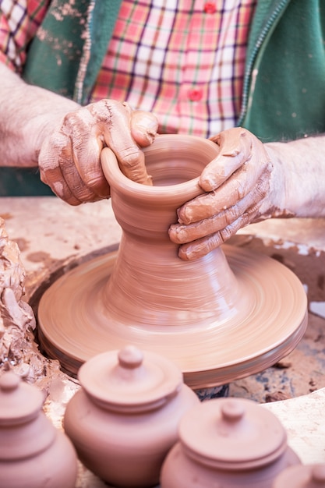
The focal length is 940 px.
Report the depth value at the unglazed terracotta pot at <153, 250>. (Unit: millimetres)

1016 mm

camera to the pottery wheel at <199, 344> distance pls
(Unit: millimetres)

1003 mm

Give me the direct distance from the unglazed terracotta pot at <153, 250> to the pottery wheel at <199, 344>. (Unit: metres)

0.11 m

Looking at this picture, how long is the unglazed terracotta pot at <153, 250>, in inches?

8 in

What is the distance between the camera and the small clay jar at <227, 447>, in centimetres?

72 cm

